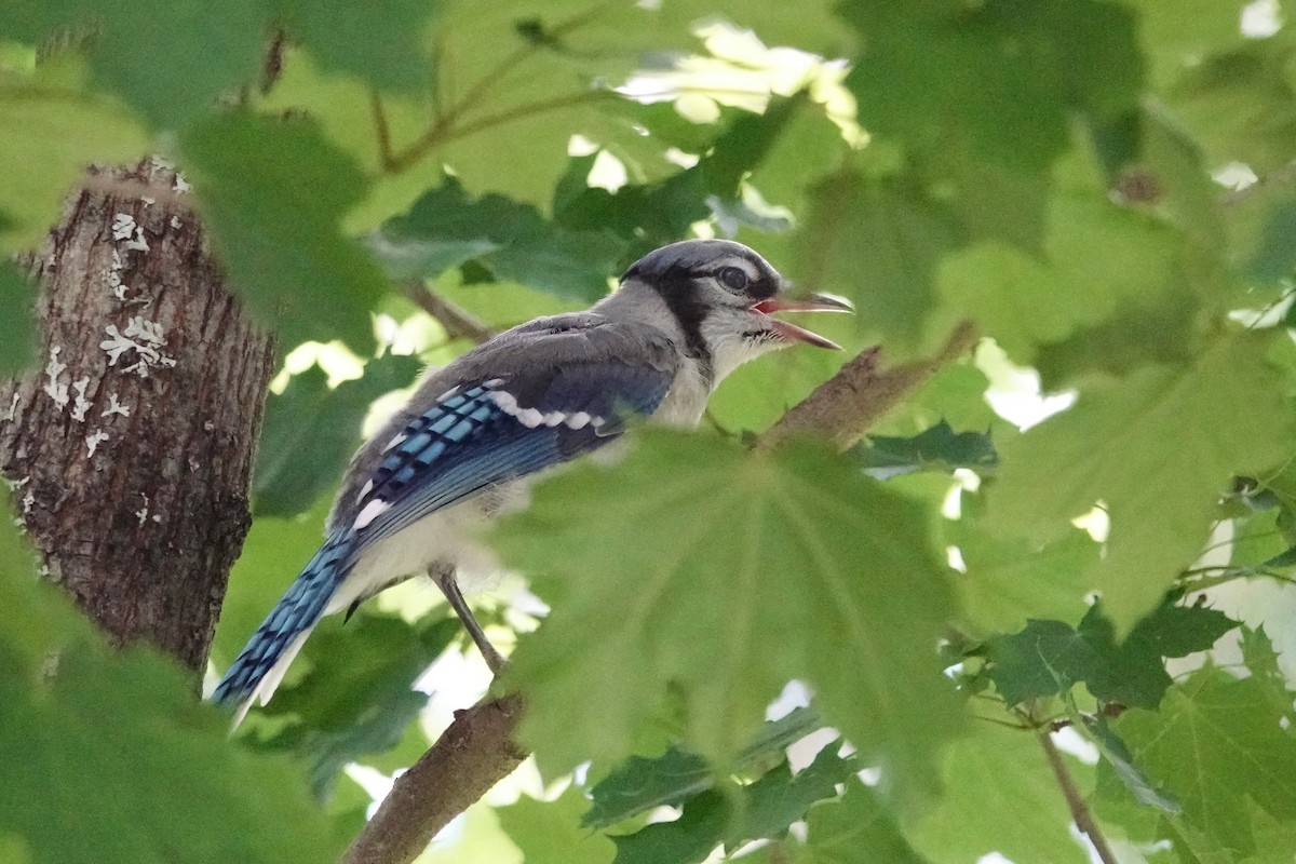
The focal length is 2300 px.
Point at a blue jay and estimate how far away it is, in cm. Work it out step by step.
Location: (524, 432)
Endpoints: (213, 696), (763, 260)
Apparent span = √((763 − 213)² + (696 − 260)²) = 702 px
Actual span ≈ 23.5 cm
Distance from the camera = focal length × actual span / apparent span = 2300 × 23.5 / 702 = 77.0 cm
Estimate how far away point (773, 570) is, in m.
0.428
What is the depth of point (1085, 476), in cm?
44.7
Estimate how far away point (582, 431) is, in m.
0.776
